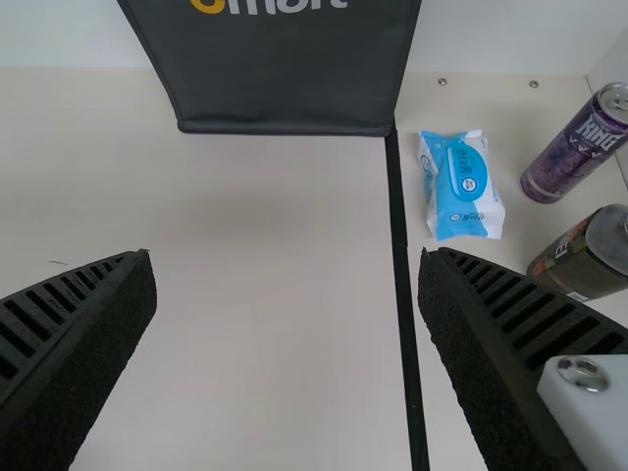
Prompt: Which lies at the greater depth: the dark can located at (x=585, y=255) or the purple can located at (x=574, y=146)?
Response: The purple can.

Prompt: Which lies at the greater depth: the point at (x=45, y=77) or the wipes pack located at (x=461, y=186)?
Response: The point at (x=45, y=77).

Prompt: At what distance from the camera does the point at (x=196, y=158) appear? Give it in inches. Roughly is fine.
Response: 21 inches.

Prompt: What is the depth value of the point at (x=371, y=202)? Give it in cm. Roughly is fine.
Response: 50 centimeters.

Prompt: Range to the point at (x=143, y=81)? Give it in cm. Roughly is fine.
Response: 58 centimeters.

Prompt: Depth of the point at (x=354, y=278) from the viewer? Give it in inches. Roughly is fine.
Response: 18 inches.

